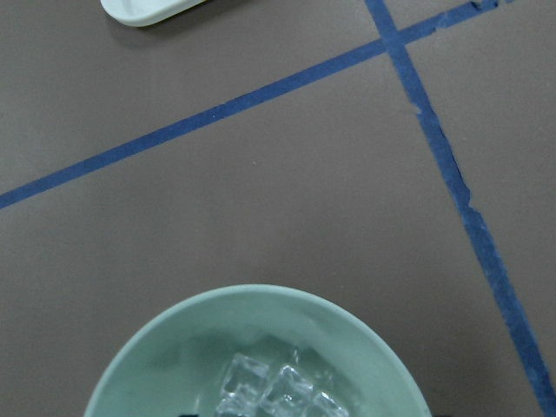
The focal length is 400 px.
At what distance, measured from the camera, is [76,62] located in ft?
0.928

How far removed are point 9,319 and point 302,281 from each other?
189 mm

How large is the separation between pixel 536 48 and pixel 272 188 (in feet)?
0.522

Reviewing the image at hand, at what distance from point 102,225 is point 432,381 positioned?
0.205 meters

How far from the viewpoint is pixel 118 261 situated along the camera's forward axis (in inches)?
9.58

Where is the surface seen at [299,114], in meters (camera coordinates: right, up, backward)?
(0.012, 0.054, -0.235)

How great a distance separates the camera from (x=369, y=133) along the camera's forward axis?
0.223 meters

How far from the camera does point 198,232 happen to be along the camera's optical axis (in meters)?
0.235

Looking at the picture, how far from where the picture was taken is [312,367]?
0.643 feet

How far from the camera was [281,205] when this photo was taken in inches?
8.90

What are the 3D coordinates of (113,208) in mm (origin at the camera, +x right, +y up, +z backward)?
(-104, -1, -251)

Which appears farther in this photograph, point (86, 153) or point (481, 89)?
point (86, 153)

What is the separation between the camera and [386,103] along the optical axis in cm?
22.4

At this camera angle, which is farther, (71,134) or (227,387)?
(71,134)

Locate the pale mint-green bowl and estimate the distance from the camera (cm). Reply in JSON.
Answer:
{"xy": [156, 365], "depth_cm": 18.1}

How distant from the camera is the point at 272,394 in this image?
19.7 centimetres

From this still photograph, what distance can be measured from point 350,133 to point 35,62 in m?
0.237

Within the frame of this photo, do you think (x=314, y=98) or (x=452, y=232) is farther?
(x=314, y=98)

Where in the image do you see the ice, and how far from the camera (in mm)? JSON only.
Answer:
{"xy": [269, 390], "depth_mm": 197}
